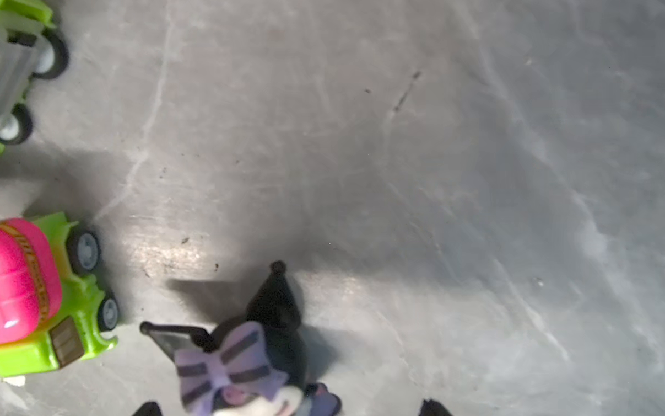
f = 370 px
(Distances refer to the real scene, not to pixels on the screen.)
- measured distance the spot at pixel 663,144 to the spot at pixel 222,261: 0.146 m.
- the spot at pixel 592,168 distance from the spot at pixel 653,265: 0.044 m.
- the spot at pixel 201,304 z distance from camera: 0.128 m.
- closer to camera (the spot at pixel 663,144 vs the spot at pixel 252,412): The spot at pixel 252,412.
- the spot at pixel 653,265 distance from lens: 0.143 m.
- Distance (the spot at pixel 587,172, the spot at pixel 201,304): 0.135 m.
